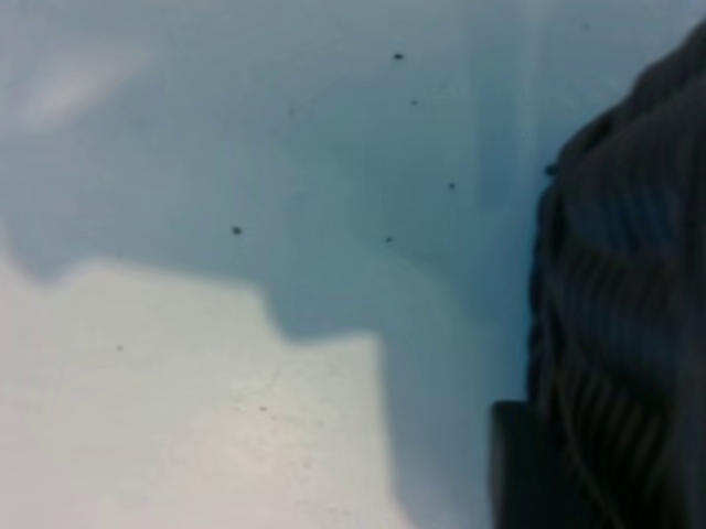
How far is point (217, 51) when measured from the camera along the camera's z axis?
0.126m

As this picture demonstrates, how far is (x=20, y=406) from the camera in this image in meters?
0.140

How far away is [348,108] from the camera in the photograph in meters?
0.134

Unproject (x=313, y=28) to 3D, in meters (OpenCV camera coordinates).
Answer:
(-0.010, -0.049, 0.127)

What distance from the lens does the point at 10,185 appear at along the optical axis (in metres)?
0.125

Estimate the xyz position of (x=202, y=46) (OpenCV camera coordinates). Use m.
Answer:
(-0.035, -0.045, 0.126)

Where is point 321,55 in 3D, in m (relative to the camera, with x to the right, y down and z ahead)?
(-0.009, -0.044, 0.129)

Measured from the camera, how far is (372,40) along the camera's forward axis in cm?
13.0

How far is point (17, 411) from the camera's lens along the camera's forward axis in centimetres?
14.0

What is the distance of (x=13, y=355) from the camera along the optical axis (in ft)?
0.447

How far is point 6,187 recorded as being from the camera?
12.5 centimetres

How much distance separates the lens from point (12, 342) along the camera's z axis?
13.5 centimetres
